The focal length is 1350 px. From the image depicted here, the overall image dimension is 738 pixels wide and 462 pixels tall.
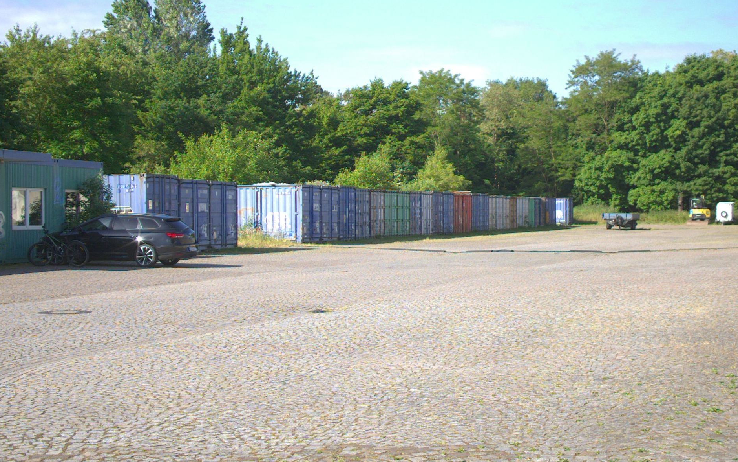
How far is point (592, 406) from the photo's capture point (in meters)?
10.1

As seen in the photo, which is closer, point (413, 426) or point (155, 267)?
point (413, 426)

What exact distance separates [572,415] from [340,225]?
52075 mm

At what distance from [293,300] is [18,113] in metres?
53.7

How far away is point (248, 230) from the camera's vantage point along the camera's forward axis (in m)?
51.5

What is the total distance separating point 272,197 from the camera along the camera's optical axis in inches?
2321

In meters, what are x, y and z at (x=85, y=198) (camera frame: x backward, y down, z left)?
(-41.25, -1.00, 8.69)

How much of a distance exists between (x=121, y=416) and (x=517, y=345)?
5.53m

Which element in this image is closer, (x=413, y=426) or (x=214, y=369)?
(x=413, y=426)

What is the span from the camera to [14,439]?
29.7 ft

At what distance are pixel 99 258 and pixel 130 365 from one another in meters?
22.7

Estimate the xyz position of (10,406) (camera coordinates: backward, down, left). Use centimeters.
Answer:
(-1067, 138, 284)

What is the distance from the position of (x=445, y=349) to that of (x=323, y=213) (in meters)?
45.5

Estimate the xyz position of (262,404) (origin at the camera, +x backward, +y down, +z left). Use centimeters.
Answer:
(-1048, 134, 83)

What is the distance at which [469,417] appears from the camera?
972 cm

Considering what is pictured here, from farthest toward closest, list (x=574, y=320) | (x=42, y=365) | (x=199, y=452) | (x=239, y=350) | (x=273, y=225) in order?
(x=273, y=225) → (x=574, y=320) → (x=239, y=350) → (x=42, y=365) → (x=199, y=452)

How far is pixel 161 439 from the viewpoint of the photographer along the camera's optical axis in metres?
8.97

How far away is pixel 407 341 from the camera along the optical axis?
1536 centimetres

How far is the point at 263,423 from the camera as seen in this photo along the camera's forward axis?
31.7 ft

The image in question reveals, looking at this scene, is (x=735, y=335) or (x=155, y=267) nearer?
(x=735, y=335)

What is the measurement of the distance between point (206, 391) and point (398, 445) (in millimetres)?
3067

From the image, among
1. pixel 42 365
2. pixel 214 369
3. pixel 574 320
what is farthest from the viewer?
pixel 574 320

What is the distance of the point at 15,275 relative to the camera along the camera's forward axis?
3138cm
